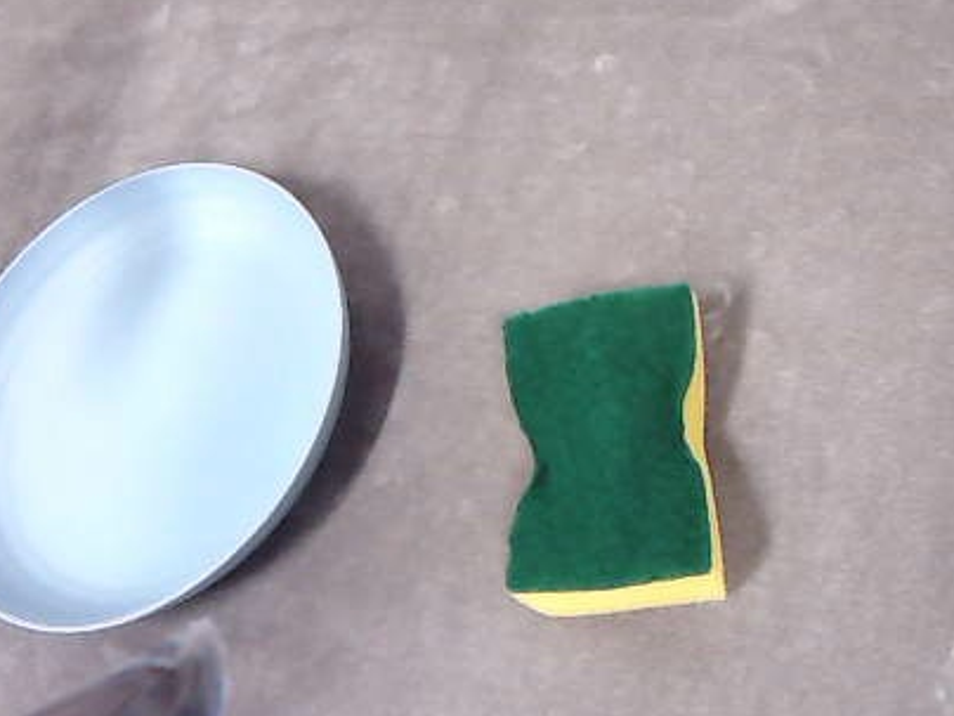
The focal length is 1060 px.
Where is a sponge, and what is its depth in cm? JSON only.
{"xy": [615, 523], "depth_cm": 32.9}
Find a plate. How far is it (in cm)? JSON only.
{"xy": [133, 417], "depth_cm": 44.5}
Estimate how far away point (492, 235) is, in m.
0.42
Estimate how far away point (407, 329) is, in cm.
42.2
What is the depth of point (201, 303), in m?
0.45
